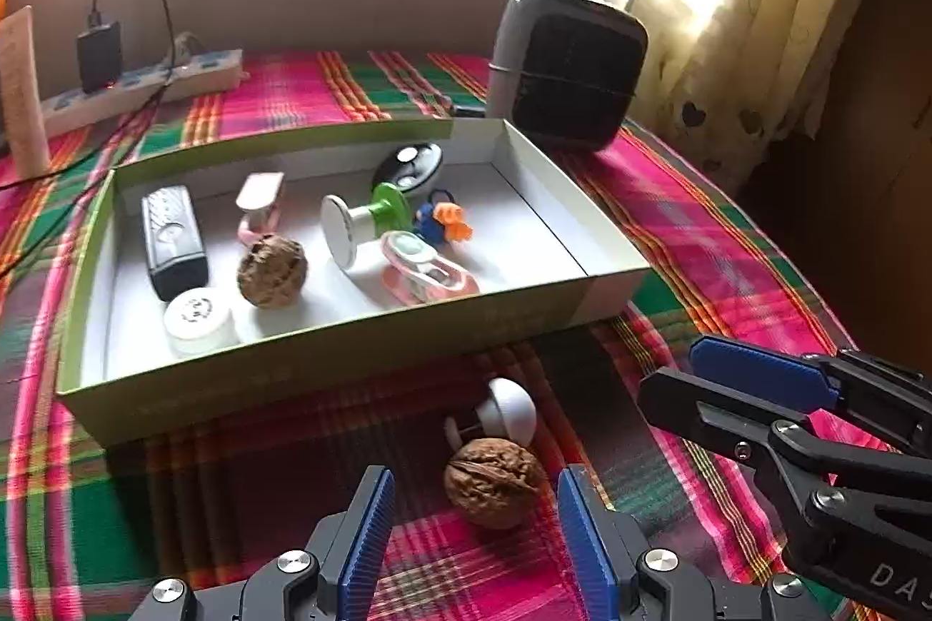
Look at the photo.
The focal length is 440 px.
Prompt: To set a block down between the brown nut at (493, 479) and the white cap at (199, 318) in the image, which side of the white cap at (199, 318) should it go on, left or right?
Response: Right

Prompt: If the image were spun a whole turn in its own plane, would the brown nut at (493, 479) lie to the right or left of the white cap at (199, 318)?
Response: Right

